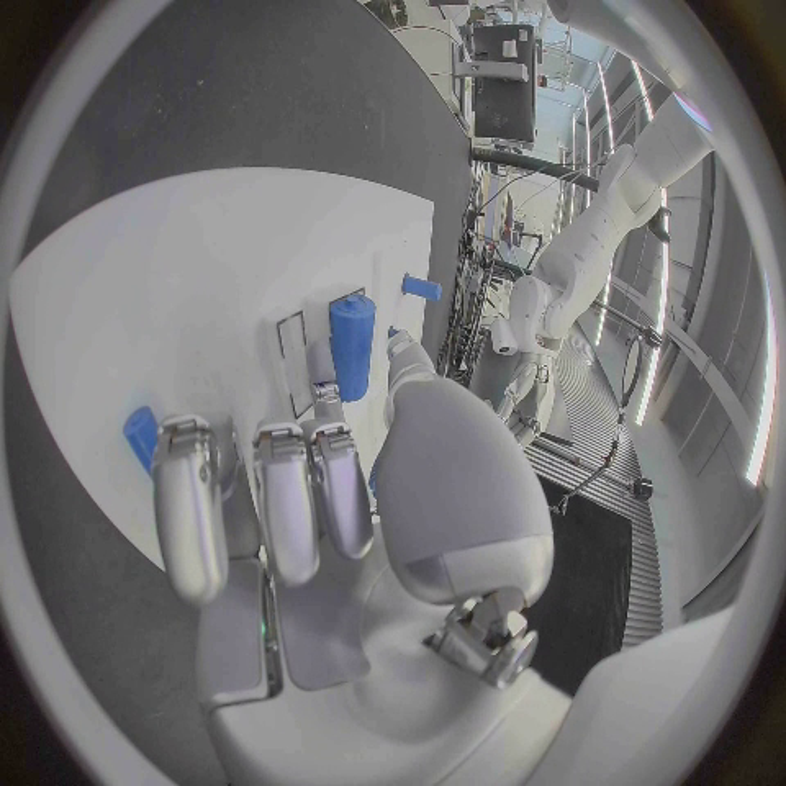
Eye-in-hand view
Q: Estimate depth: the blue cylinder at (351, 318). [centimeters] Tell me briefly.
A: From the lens, the blue cylinder at (351, 318) is about 13.3 cm away.
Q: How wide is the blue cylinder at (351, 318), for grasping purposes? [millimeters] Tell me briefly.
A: For the blue cylinder at (351, 318), the width is 27 mm.
